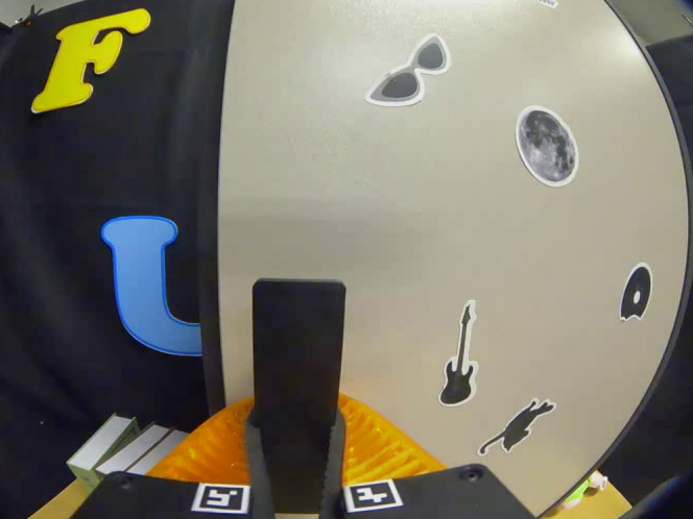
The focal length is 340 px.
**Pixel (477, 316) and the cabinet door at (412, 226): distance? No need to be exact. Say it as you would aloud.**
seven centimetres

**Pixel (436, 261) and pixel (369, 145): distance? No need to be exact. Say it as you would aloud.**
seven centimetres

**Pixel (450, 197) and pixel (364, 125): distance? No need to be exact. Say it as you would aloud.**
six centimetres

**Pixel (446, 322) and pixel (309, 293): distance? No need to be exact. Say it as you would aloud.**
eight centimetres

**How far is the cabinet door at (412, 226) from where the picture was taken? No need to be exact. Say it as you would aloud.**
sixteen centimetres

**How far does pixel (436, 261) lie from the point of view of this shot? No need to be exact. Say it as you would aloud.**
sixteen centimetres

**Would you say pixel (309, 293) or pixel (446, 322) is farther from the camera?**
pixel (446, 322)

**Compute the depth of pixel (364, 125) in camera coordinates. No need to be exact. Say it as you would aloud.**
fifteen centimetres

